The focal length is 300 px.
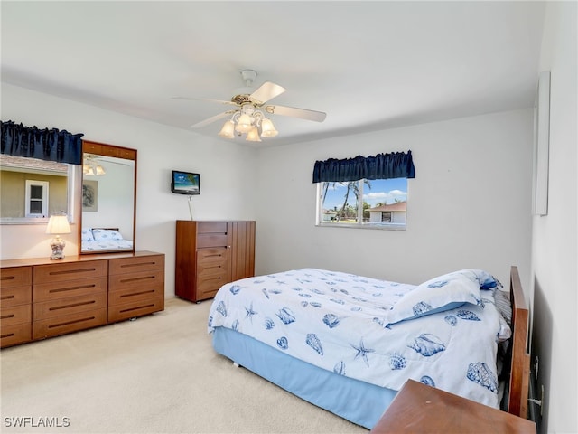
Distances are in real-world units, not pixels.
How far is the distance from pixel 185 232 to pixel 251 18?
313cm

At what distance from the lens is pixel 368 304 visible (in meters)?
2.30

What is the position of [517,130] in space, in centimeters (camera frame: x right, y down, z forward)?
(253, -96, 338)

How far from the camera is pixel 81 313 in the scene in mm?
3129

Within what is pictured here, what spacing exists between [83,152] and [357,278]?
135 inches

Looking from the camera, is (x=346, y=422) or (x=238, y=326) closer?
(x=346, y=422)

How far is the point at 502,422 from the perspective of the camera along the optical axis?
0.96 m

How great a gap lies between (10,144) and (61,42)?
142 centimetres

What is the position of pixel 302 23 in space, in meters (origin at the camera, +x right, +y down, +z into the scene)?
(0.08, -1.24, 1.96)

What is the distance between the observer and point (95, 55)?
95.7 inches

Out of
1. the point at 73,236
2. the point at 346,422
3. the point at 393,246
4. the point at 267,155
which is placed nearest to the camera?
the point at 346,422

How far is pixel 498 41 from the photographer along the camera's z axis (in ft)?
6.89

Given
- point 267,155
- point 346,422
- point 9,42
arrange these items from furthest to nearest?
1. point 267,155
2. point 9,42
3. point 346,422

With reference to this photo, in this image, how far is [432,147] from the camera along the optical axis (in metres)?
3.91

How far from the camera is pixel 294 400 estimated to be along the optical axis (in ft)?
6.98

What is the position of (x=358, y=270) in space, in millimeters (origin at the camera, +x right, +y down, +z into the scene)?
(1033, 793, 4500)

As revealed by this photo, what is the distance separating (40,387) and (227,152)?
3.92 m

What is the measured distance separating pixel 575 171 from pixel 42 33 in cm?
308

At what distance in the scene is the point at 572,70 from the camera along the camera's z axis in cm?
97

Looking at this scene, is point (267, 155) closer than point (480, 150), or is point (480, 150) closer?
point (480, 150)

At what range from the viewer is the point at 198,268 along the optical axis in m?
4.27

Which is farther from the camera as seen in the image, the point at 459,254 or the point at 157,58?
the point at 459,254

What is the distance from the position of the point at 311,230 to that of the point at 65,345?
3434mm
